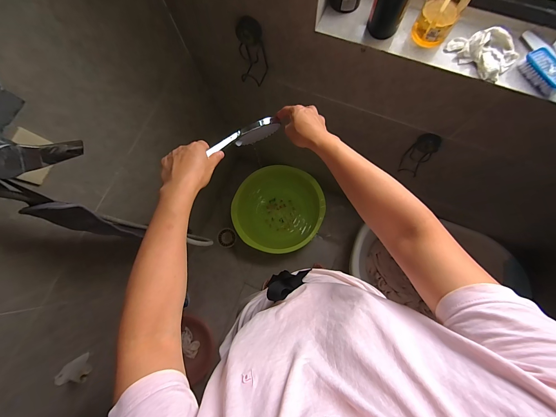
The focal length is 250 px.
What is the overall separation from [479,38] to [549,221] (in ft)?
2.71

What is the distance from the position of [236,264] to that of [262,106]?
2.756ft

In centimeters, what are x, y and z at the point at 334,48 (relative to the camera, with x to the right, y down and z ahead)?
(12.3, -35.3, 55.7)

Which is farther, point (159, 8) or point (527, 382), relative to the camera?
point (159, 8)

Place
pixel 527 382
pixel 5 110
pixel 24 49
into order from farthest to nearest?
1. pixel 24 49
2. pixel 5 110
3. pixel 527 382

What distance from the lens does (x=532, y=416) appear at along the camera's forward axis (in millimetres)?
154

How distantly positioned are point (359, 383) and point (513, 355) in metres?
0.12

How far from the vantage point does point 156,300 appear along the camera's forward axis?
298 mm

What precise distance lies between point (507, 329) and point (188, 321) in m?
1.34

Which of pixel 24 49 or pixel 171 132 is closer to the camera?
pixel 24 49

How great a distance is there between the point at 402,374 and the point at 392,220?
0.18 meters

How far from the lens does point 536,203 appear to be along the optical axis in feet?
2.90

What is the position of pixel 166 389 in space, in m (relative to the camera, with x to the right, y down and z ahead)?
(-0.105, 0.169, 0.237)

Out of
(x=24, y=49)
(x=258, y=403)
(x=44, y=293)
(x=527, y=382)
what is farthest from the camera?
(x=44, y=293)

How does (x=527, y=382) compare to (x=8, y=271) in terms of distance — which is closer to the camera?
(x=527, y=382)

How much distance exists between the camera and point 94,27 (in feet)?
1.65

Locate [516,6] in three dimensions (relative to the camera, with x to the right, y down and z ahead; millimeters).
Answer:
(448, -379, 476)

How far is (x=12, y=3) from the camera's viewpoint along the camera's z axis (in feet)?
1.25

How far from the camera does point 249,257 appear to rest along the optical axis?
1373 mm

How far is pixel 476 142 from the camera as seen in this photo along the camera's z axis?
0.71m

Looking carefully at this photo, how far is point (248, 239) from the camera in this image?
1.23 meters

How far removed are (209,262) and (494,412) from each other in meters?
1.30

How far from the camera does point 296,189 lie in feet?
4.56
